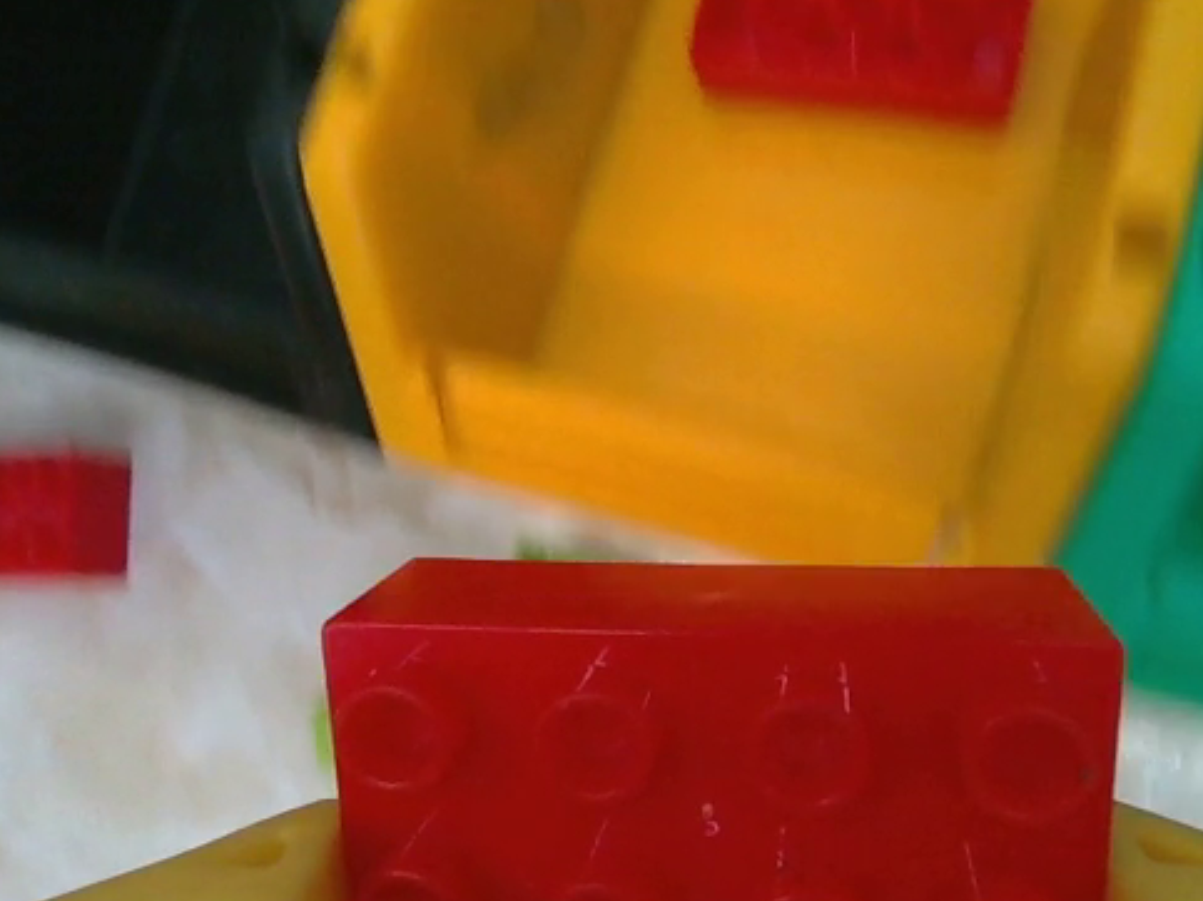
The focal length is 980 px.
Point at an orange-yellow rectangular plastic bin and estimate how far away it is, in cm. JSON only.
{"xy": [780, 332], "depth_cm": 20.7}
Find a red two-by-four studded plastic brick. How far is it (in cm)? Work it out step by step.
Pixel: (813, 780)
Edges: (339, 774), (1111, 790)
Size in pixels = √((1111 - 339)² + (790 - 774)²) = 772 px
Physical size ≈ 6.3 cm
Distance = focal length × physical size / size in pixels = 980 × 6.3 / 772 = 8.0 cm
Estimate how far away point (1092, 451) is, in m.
0.131
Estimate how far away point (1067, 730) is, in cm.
7.5
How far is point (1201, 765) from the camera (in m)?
0.185
